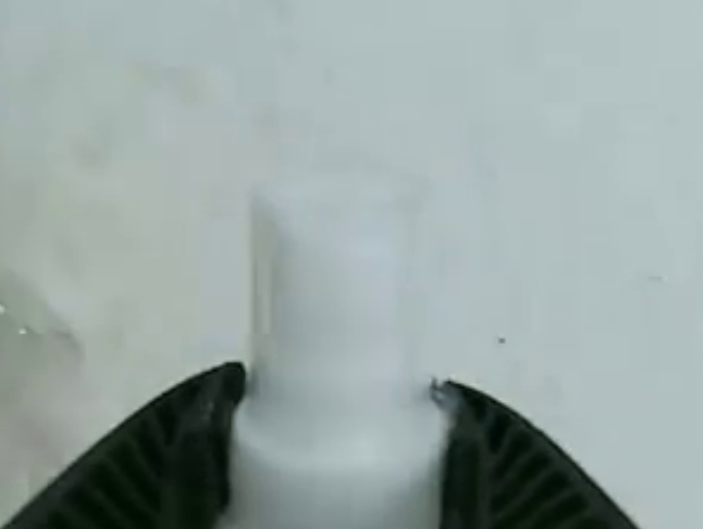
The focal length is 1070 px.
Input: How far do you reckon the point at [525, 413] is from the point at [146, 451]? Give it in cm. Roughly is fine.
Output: 20 cm.
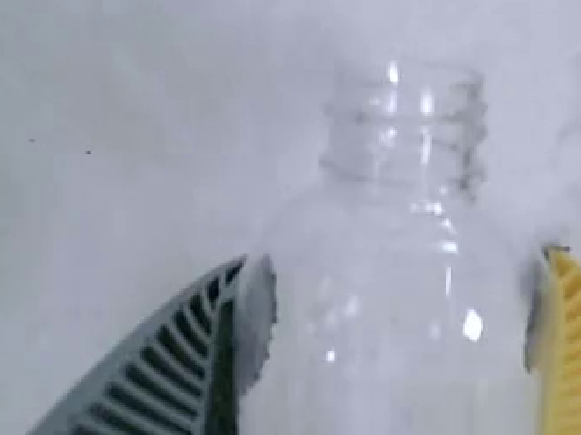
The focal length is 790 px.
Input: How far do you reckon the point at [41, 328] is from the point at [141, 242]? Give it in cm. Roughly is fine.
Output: 3 cm.
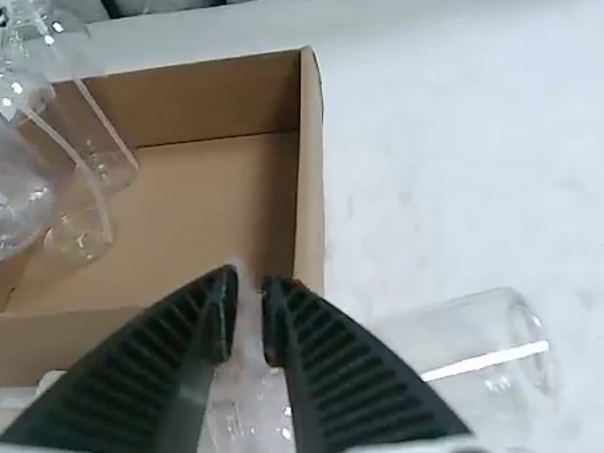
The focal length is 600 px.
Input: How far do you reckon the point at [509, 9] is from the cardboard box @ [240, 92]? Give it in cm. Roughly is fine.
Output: 21 cm.
